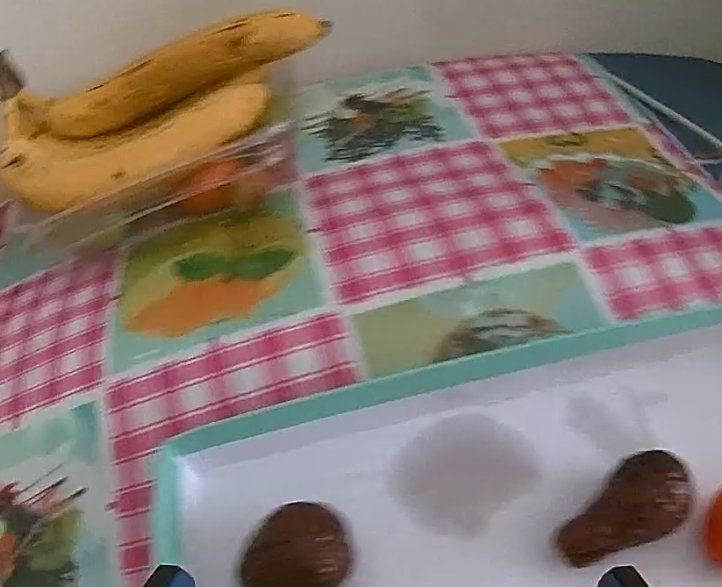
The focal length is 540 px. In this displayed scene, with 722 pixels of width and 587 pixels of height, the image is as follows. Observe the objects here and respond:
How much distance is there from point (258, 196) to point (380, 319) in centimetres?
12.1

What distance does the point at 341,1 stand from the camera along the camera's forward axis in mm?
382

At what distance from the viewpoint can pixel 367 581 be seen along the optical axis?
0.574 feet

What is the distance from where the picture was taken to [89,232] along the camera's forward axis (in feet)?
0.929

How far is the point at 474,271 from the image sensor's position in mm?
259

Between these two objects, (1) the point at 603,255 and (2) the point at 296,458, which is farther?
(1) the point at 603,255

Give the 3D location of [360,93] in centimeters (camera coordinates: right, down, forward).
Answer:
(-0.2, -15.9, 40.4)

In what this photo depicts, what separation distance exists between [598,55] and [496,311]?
0.339 meters

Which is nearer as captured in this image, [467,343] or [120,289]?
[467,343]

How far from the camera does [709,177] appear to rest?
1.013 ft

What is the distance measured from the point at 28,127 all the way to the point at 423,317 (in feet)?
0.887

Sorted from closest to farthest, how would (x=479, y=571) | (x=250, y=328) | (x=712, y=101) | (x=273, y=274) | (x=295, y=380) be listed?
(x=479, y=571) < (x=295, y=380) < (x=250, y=328) < (x=273, y=274) < (x=712, y=101)

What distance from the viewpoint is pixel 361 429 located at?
0.214m

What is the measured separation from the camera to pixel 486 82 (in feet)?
1.300

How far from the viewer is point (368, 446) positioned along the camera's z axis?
21.0 centimetres

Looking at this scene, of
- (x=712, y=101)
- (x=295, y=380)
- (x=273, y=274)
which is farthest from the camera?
(x=712, y=101)

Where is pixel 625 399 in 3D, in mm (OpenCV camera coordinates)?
(114, 41, 209)

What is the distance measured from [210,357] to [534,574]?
0.172m

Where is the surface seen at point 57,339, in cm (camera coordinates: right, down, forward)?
(-17.5, 1.7, 27.7)

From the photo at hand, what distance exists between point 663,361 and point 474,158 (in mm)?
177

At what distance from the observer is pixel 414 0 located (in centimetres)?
39.1

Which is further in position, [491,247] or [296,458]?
[491,247]

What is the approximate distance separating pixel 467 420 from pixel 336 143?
227 millimetres
